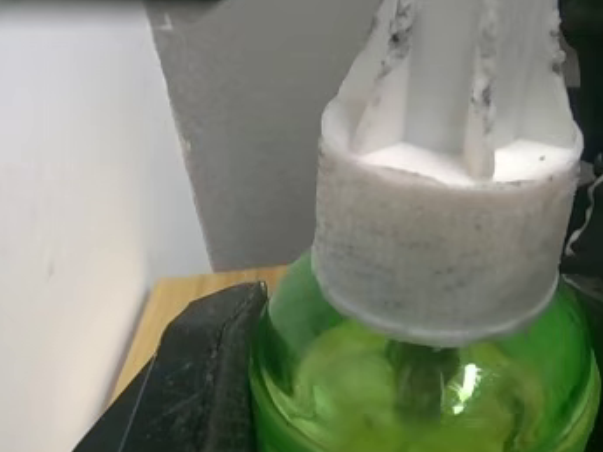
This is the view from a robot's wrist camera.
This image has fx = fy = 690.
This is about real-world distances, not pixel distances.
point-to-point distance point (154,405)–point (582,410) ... 4.4 cm
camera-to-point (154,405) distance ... 6.7 cm
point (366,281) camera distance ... 6.3 cm
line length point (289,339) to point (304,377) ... 0.4 cm
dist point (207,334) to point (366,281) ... 2.2 cm
